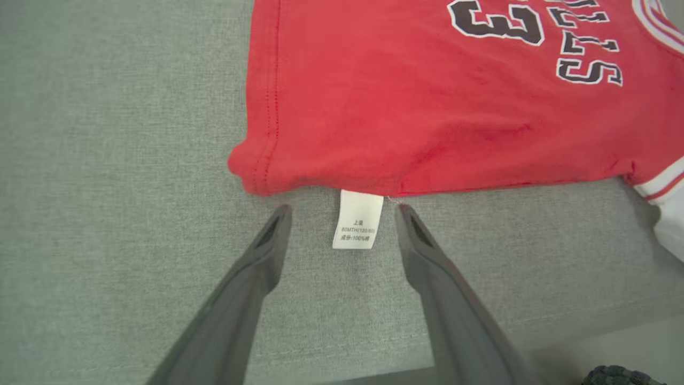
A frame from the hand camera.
the white label span across	2.4 cm
